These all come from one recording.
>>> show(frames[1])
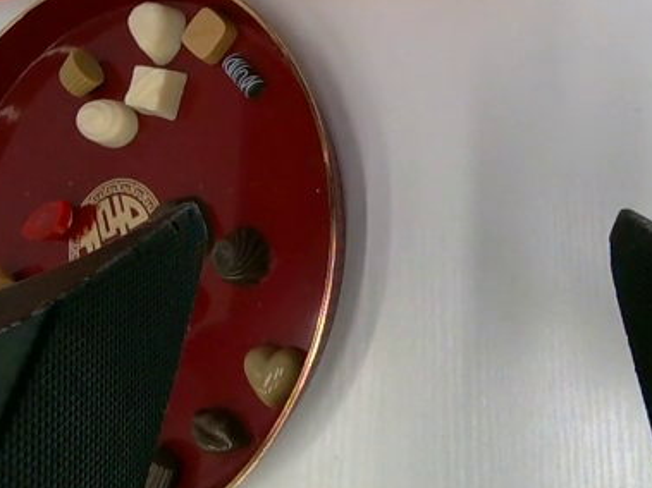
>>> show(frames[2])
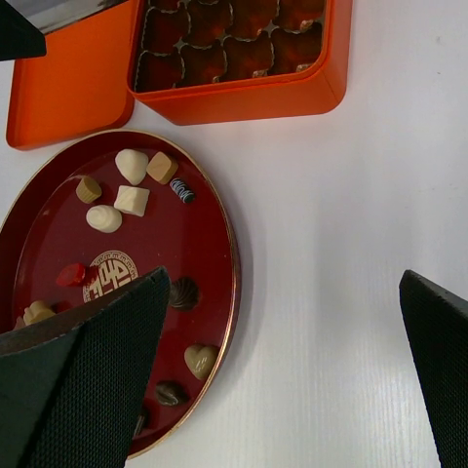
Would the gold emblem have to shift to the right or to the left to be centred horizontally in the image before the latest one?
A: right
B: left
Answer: A
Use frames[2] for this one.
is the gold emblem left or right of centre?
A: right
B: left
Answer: B
